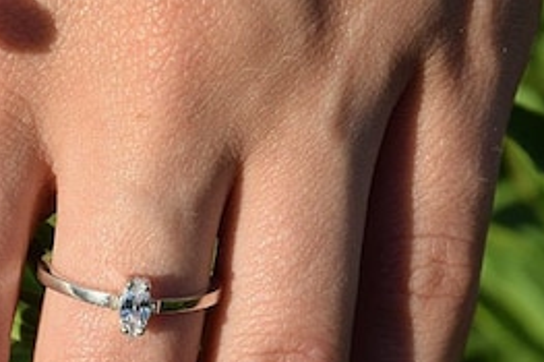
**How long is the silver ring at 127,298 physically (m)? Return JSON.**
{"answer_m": 0.019}

